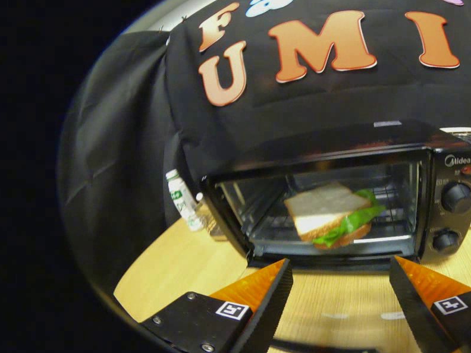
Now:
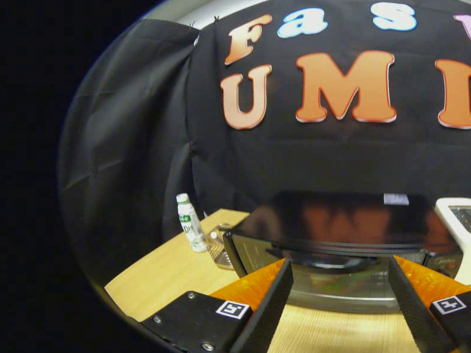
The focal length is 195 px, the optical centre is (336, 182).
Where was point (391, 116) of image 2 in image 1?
[372, 62]
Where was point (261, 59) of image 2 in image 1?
[234, 38]
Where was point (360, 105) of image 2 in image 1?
[338, 57]
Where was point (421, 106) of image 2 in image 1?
[400, 51]
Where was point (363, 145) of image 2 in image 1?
[349, 95]
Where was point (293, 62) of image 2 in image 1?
[265, 33]
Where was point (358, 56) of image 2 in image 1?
[328, 17]
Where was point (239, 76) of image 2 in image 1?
[215, 58]
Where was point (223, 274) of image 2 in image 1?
[220, 247]
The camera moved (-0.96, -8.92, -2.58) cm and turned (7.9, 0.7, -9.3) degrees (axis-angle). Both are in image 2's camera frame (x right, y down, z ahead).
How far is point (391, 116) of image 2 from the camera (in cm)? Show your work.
In image 1: (372, 62)
Lens distortion: too large to triangulate
Depth by eye ≈ 57.9 cm
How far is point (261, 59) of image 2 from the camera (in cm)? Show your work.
In image 1: (234, 38)
Lens distortion: too large to triangulate
Depth by eye ≈ 60.4 cm
